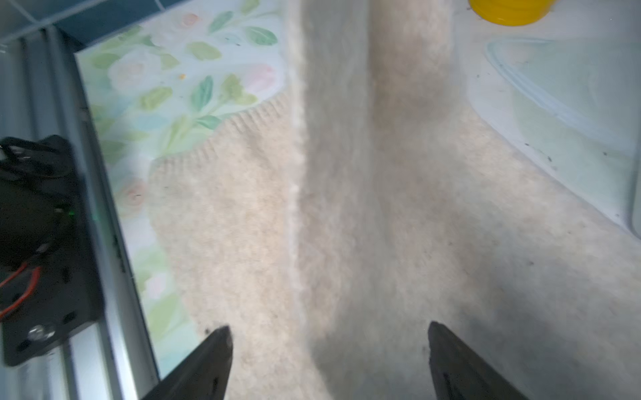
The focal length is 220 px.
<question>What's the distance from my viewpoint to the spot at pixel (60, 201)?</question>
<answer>20.6 centimetres.</answer>
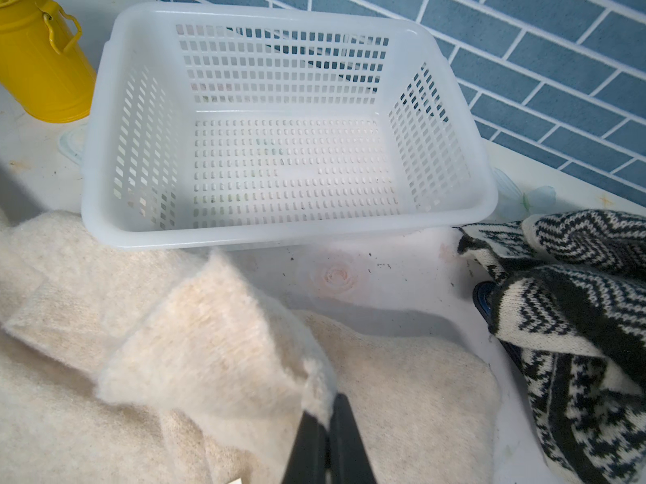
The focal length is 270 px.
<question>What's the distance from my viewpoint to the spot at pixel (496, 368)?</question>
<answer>30.6 centimetres.</answer>
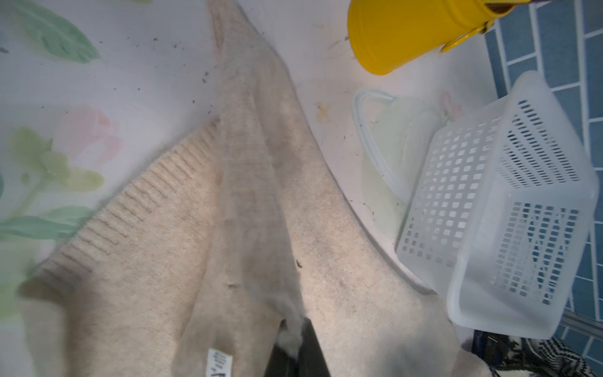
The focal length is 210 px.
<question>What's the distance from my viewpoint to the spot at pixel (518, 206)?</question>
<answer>39.9 centimetres.</answer>
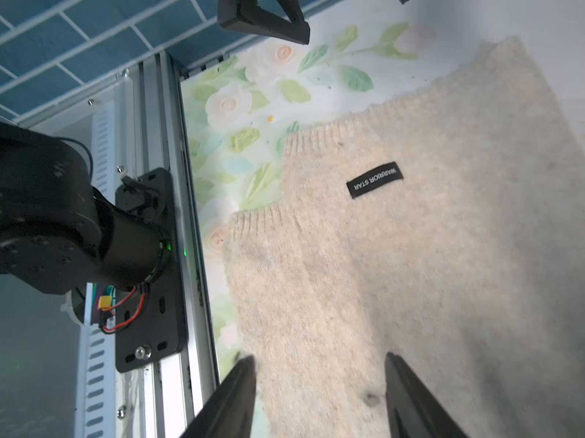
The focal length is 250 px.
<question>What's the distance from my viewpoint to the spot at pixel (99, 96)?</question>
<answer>41.1 centimetres.</answer>
